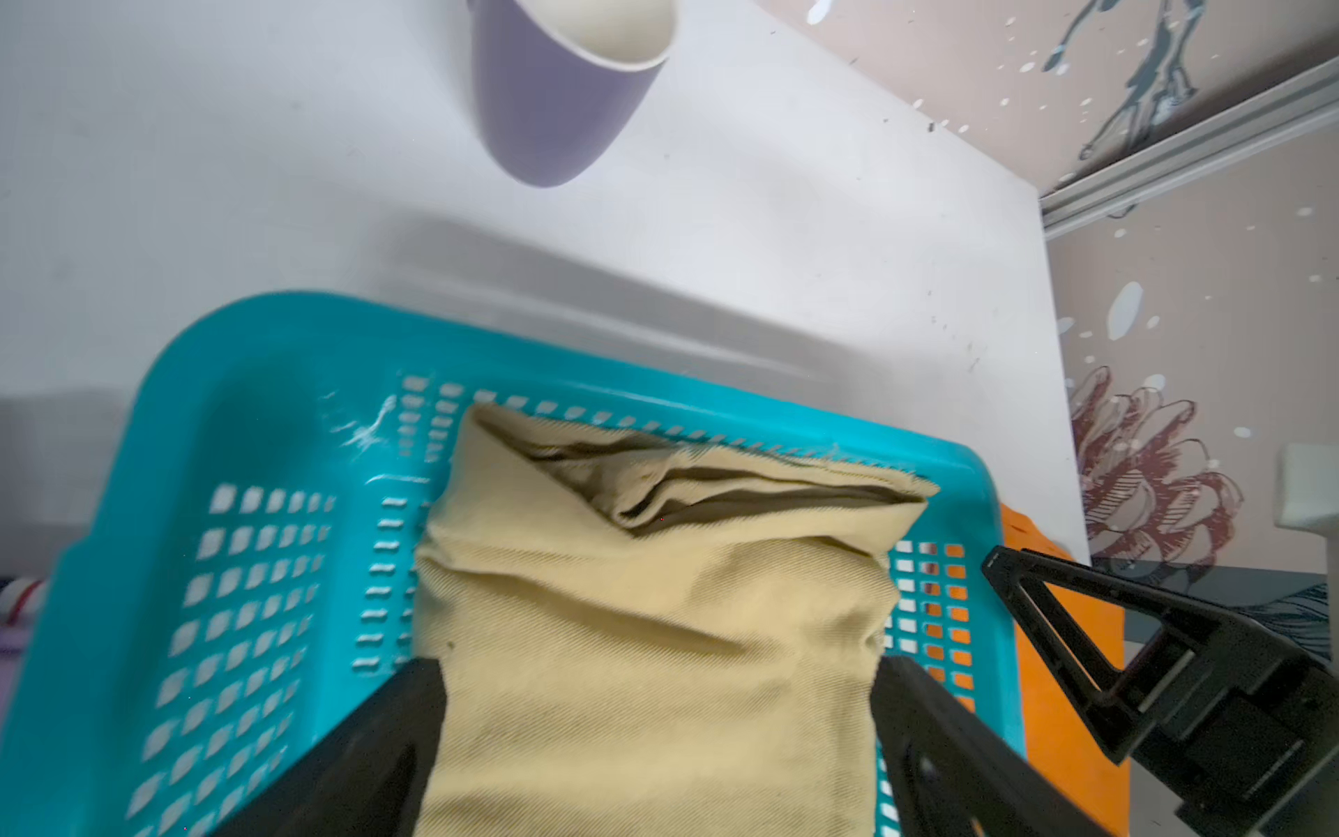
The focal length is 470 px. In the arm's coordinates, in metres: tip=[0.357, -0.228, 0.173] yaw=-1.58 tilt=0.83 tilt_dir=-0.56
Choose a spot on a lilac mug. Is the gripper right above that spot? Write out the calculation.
Lilac mug: at (569, 59)
Going straight down, the gripper lands at: (524, 596)
Offset right in the picture ≈ -0.007 m (as if seen from straight overhead; perspective puts the point's pixel right of the landing spot)
Offset up in the picture ≈ 0.192 m
Picture right, in the arm's axes = (cos(yaw), sin(yaw)) = (cos(-1.58), sin(-1.58)) = (-0.009, -1.000)
Picture up, in the arm's axes = (-sin(yaw), cos(yaw)) = (1.000, -0.009)
Move = offset right × picture right + offset up × picture up = -0.007 × (-0.009, -1.000) + 0.192 × (1.000, -0.009) = (0.192, 0.005) m
Goal = tip + move = (0.357, -0.228) + (0.192, 0.005) = (0.549, -0.223) m
Length of the move = √(0.192² + 0.005²) = 0.192 m
Lined up (within 0.02 m)? 0.192 ≥ 0.02, so no
